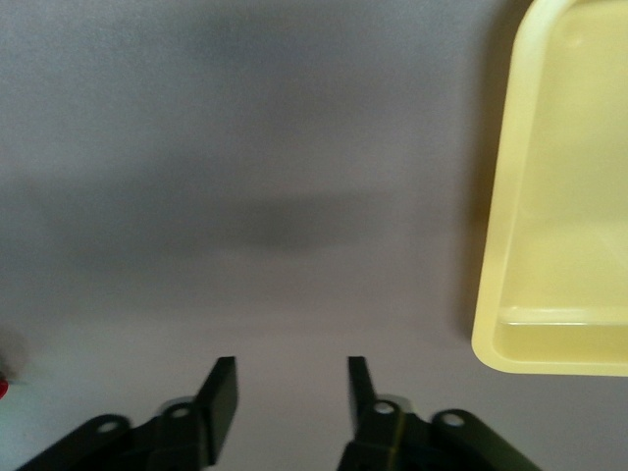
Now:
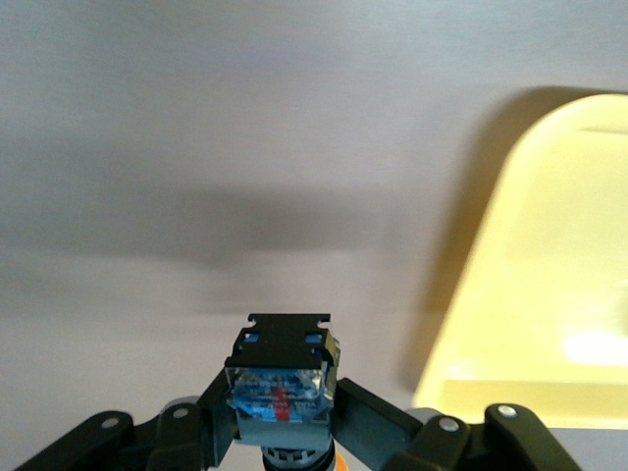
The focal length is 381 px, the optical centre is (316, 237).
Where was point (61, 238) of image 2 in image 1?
[132, 202]
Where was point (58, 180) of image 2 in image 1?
[121, 148]
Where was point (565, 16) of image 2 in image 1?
out of view
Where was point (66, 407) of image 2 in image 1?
[161, 363]
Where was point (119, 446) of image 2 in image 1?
on the gripper
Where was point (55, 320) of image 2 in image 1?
[139, 279]
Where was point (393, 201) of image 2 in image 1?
[416, 122]
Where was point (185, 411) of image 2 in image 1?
on the gripper
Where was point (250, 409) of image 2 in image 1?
moved
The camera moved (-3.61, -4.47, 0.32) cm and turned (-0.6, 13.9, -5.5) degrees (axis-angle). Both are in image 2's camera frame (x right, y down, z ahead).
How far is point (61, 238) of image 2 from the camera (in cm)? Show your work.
Same point in image 1: (132, 202)
Lens distortion: small
Without the rotation = (132, 202) rotated by (0.6, -13.9, 5.5) degrees = (5, 166)
Shift in y = 166 - 238 = -72 px
Pixels from centre = 166 - 237 = -71 px
Depth = (focal length * move down - pixels from centre * move ahead) / shift = (381 * (-4.47) - (-71) * 0.32) / (-72) = (-1703.07 - (-22.72)) / (-72) = -1680.35 / (-72) = 23.3 cm
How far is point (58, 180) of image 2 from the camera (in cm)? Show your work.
Same point in image 1: (121, 148)
Lens distortion: small
Without the rotation = (121, 148) rotated by (0.6, -13.9, 5.5) degrees = (-4, 101)
Shift in y = 101 - 180 = -79 px
Pixels from centre = 101 - 237 = -136 px
Depth = (focal length * move down - pixels from centre * move ahead) / shift = (381 * (-4.47) - (-136) * 0.32) / (-79) = (-1703.07 - (-43.52)) / (-79) = -1659.55 / (-79) = 21.0 cm
